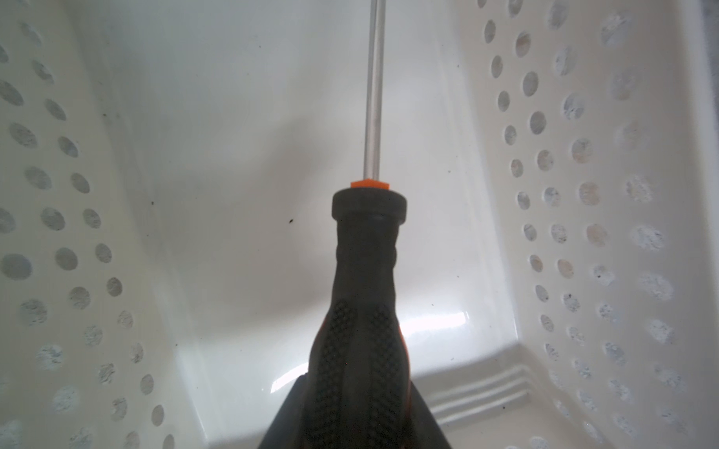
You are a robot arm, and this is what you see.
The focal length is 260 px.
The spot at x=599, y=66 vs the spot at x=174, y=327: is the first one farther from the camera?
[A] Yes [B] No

B

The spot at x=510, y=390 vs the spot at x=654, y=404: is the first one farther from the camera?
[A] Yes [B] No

A

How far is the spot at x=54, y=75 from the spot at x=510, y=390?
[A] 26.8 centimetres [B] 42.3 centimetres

A

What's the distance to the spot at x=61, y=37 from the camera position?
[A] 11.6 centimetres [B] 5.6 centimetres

A

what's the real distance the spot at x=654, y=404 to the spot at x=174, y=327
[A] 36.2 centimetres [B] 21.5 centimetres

B

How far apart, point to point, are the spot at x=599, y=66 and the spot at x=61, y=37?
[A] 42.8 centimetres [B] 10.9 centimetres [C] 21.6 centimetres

C

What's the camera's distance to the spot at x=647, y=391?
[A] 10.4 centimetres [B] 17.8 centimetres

A

